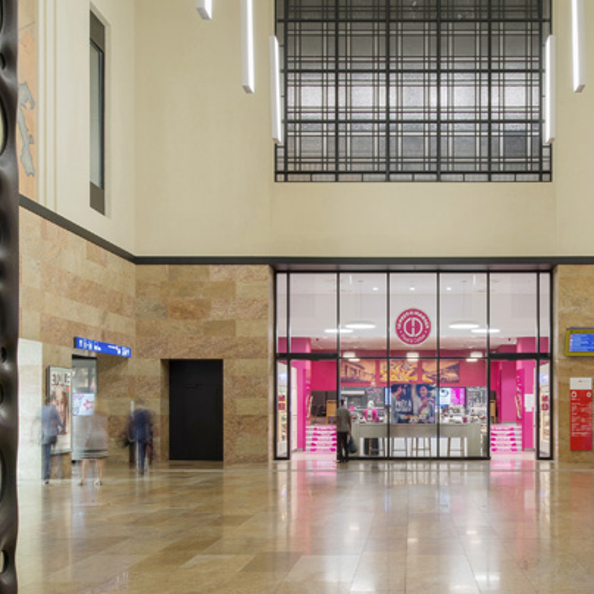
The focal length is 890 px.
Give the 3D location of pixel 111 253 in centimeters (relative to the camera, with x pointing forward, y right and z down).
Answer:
(2147, -426, -101)

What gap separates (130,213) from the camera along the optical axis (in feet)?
75.6

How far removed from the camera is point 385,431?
23534 millimetres

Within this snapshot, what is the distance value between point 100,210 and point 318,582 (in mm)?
15241

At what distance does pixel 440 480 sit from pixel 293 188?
9052 millimetres

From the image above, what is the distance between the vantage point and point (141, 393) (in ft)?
75.7

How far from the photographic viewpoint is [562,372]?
21.9 metres

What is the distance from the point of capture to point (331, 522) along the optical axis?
11.3 metres

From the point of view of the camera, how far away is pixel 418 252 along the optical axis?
74.4 feet

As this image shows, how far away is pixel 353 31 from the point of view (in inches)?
920

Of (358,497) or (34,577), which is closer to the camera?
(34,577)

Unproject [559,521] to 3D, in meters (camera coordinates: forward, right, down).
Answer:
(11.17, 3.38, 2.90)

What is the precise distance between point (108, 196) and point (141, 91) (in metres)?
3.30

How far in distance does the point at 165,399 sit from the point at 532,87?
12.4 m

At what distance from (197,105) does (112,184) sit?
3129mm

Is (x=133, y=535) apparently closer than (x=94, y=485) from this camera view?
Yes

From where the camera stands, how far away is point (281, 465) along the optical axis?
2227 centimetres

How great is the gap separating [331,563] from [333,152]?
16.0 metres

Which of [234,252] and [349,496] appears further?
[234,252]

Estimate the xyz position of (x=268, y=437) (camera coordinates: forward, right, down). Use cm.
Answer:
(2275, -69, 354)

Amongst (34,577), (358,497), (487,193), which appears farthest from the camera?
(487,193)

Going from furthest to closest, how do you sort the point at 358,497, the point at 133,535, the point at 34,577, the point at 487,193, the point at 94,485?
the point at 487,193, the point at 94,485, the point at 358,497, the point at 133,535, the point at 34,577

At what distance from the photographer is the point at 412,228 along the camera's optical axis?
22.7m
